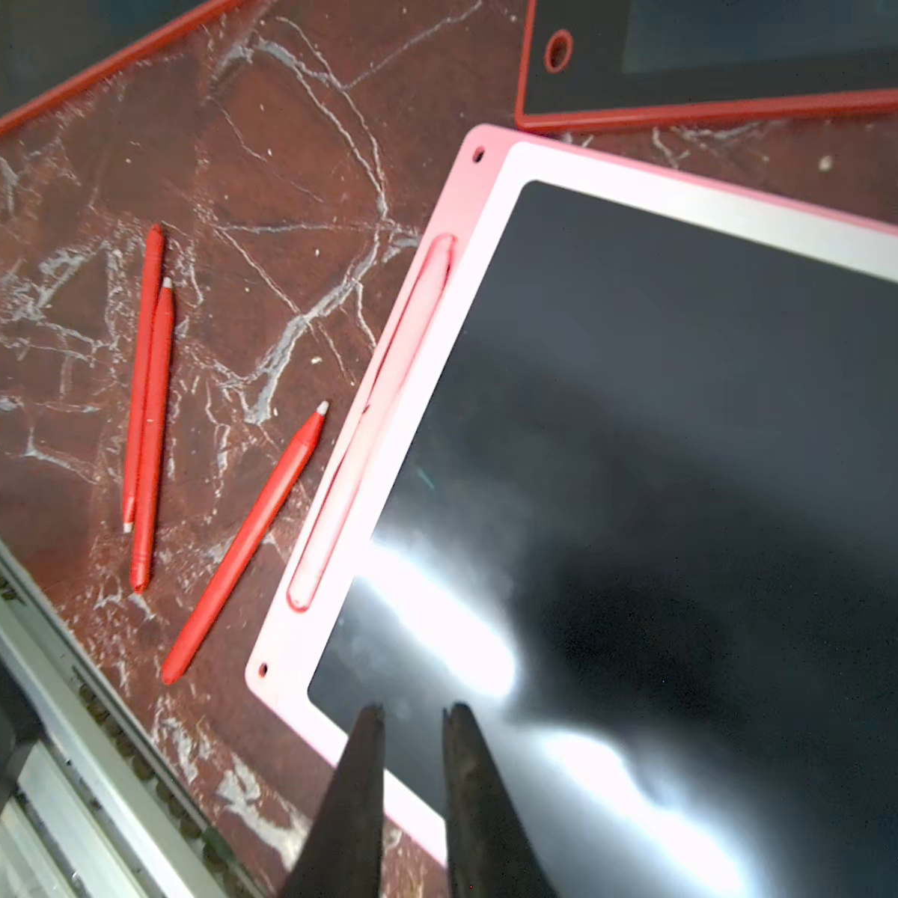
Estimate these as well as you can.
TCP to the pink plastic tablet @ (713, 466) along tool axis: 0.048 m
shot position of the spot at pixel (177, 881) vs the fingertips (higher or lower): lower
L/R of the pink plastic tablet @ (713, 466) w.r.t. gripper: right
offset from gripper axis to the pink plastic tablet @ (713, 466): 0.075 m right and 0.027 m up
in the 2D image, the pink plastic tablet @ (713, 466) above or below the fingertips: above
